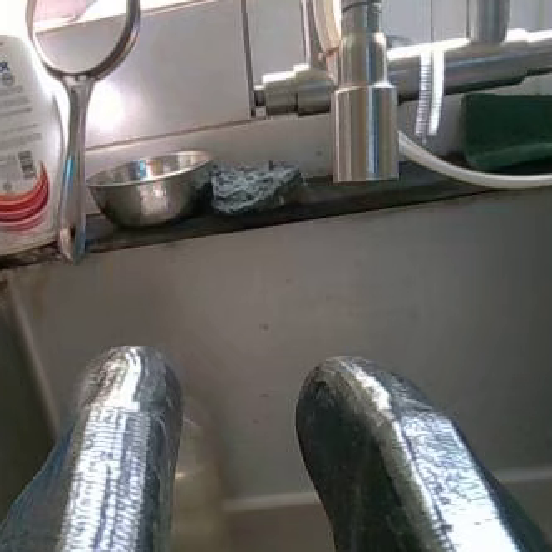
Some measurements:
Say the depth of the small bowl at (150, 192).

42.0 centimetres

Give your best guess for how wide the small bowl at (150, 192) is.

7.4 centimetres

Compute the depth of the faucet at (497, 55) in camera coordinates.

38.5 centimetres

